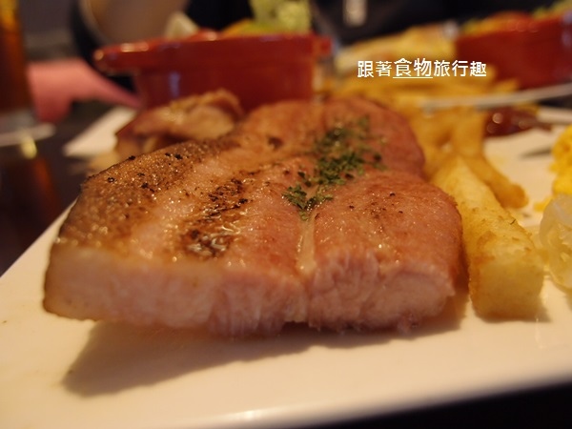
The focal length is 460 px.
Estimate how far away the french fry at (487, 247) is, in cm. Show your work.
Edges: (459, 157), (512, 318)
Physical span ~ 5.7 cm
Span in pixels = sqrt((512 - 459)**2 + (318 - 157)**2) = 169 px
Distance from the camera = focal length * physical span / span in pixels = 460 * 5.7 / 169 = 15.5 cm
